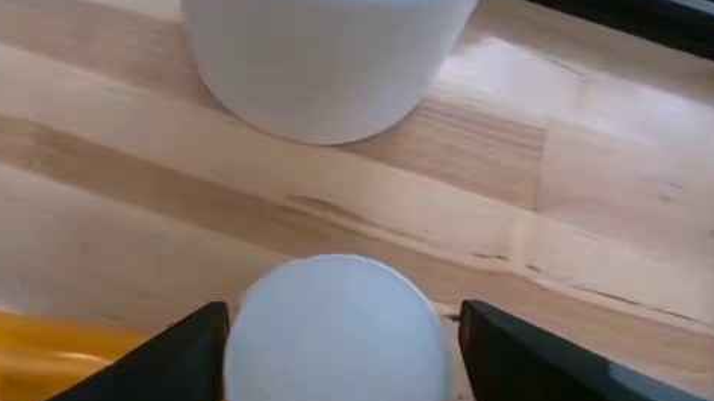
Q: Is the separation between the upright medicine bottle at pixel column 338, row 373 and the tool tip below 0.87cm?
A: No
